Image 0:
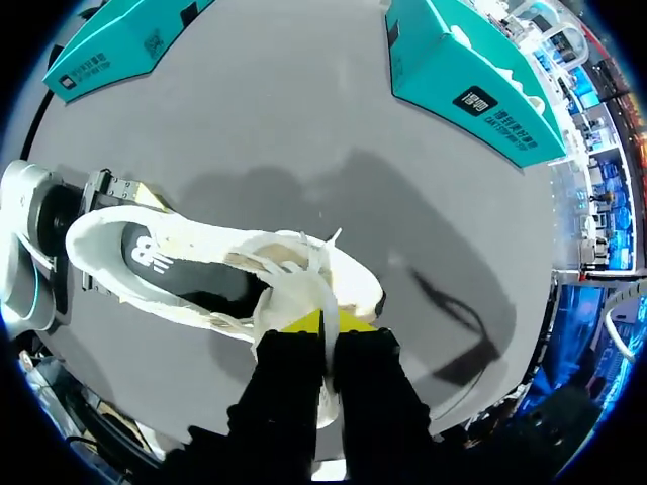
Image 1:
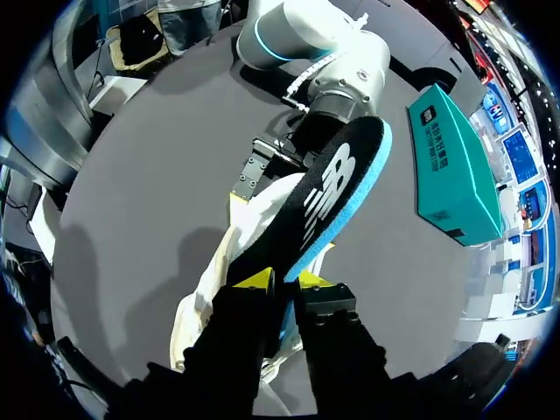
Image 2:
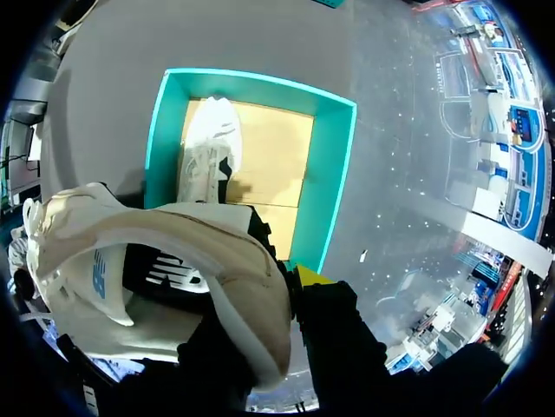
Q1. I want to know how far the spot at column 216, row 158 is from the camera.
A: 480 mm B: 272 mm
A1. B: 272 mm

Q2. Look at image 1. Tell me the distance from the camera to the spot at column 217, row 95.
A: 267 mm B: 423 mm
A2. A: 267 mm

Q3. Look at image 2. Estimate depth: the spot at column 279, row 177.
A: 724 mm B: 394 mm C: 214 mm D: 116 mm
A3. B: 394 mm

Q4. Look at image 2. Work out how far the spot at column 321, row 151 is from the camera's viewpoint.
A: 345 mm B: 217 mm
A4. A: 345 mm

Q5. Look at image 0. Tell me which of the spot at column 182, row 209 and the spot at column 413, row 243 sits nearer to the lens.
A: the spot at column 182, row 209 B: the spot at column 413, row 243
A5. A: the spot at column 182, row 209

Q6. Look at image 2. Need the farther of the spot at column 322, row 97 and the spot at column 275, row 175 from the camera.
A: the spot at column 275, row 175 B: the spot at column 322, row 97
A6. A: the spot at column 275, row 175

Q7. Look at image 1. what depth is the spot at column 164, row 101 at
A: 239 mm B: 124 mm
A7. A: 239 mm

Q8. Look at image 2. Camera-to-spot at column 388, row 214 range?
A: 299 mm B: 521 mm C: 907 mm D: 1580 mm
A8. B: 521 mm

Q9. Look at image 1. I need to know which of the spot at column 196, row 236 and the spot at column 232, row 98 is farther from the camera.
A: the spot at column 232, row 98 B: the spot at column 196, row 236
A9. A: the spot at column 232, row 98

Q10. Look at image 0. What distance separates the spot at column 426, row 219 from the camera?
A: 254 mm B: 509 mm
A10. A: 254 mm

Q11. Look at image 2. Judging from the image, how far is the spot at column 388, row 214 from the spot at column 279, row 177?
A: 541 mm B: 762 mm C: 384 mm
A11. C: 384 mm

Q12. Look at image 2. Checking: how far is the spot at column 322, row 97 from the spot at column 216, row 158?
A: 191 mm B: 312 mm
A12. A: 191 mm

